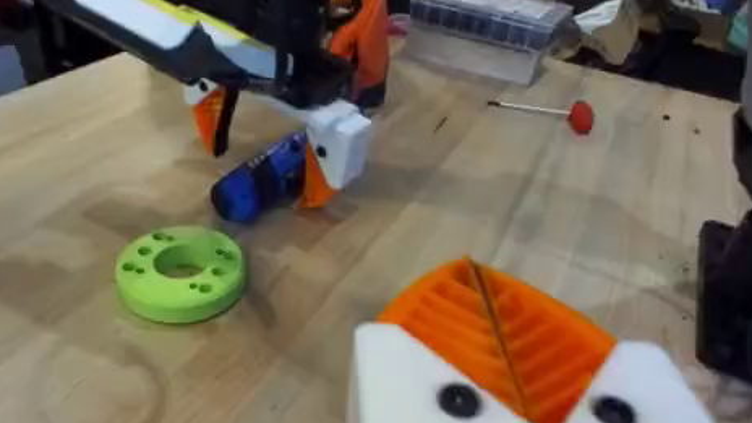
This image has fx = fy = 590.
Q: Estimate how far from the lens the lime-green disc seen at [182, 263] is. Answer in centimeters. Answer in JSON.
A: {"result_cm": 43.4}
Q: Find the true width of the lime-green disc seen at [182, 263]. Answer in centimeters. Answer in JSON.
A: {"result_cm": 8.6}
